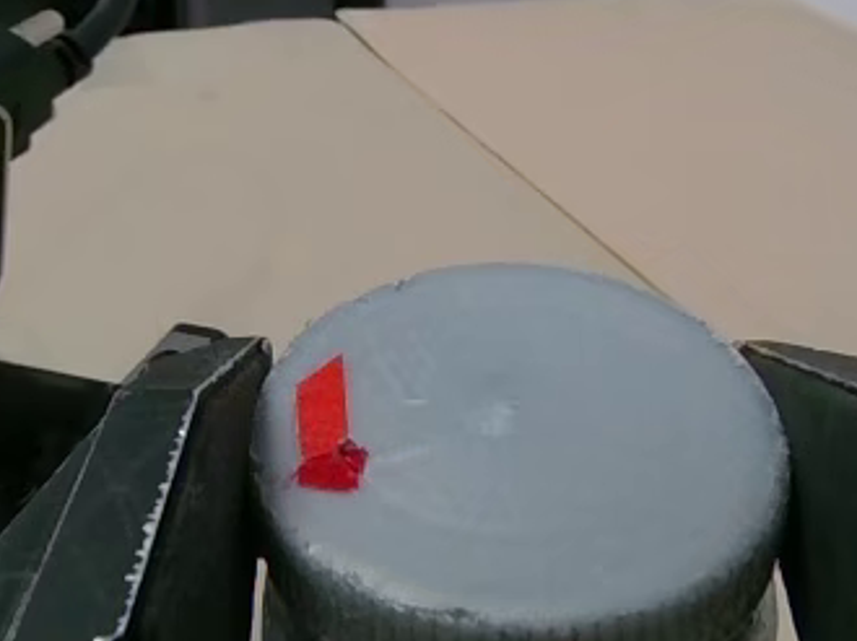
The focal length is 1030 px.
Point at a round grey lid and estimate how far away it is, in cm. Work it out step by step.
Location: (525, 471)
Opposite edges: (258, 490), (785, 490)
Span in the image = 785 - 258 = 527 px
Physical span ~ 4.3 cm
Distance = focal length * physical span / span in the image = 1030 * 4.3 / 527 = 8.4 cm
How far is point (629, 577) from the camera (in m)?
0.075
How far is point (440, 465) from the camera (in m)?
0.083
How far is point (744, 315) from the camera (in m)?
0.422
